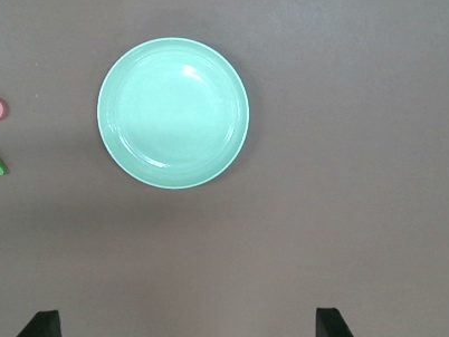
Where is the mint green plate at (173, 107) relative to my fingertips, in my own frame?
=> Shift 4.4 centimeters to the left, 8.1 centimeters up and 43.4 centimeters forward.
